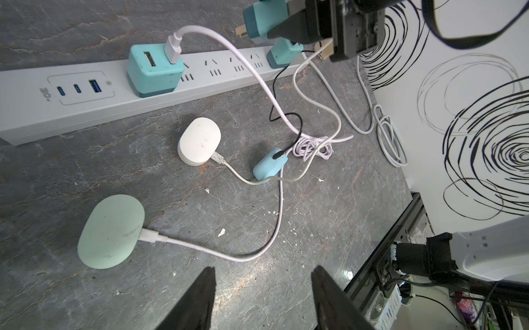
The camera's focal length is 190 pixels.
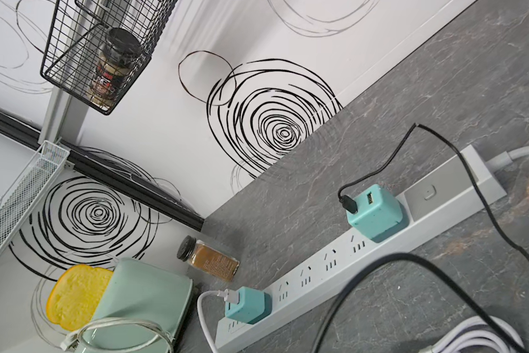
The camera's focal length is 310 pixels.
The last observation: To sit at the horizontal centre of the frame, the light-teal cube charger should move left.
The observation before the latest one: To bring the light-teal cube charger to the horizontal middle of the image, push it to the right.
